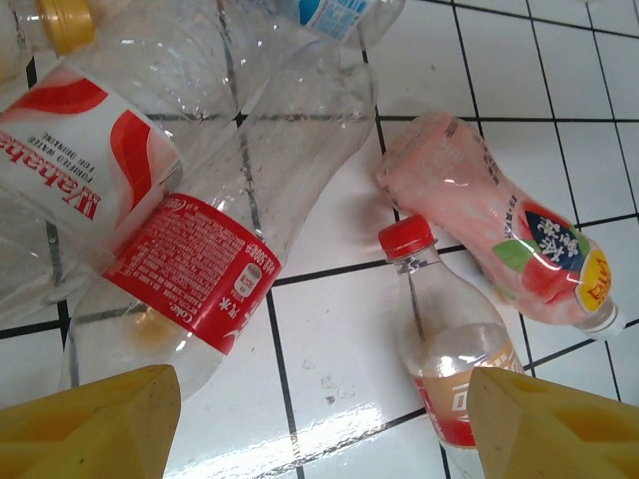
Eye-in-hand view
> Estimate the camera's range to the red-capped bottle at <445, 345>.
8.7 in
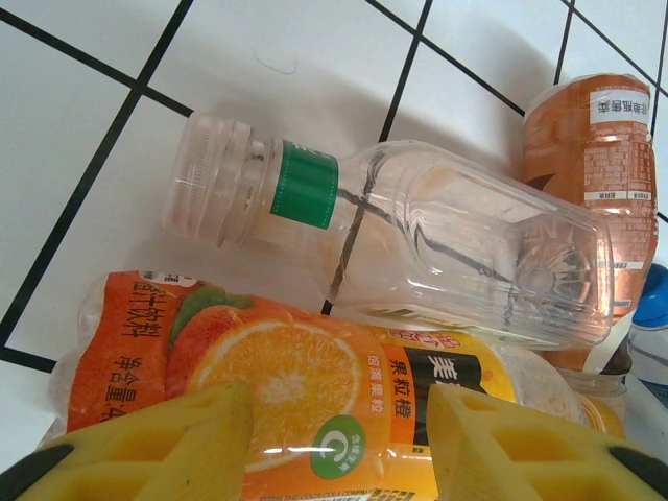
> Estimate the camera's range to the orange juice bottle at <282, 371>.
3.9 in
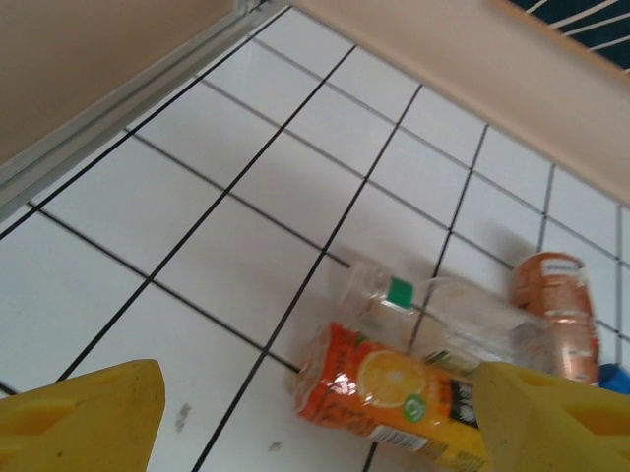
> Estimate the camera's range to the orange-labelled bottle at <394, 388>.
9.1 in
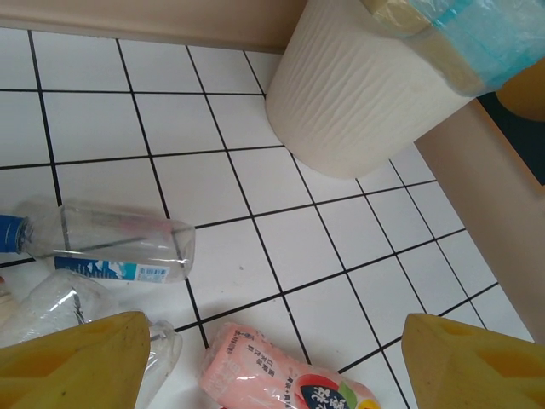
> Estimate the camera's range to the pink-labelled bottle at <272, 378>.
10.9 in
